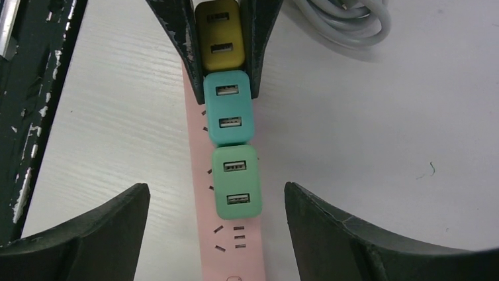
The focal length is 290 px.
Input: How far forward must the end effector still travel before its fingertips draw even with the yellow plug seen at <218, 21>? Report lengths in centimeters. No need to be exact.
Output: About 8 centimeters.
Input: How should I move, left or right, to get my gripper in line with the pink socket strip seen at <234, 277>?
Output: Right.
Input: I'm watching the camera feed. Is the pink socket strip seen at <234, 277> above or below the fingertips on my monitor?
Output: Below.
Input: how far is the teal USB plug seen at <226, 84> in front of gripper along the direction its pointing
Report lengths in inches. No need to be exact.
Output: About 2 inches.
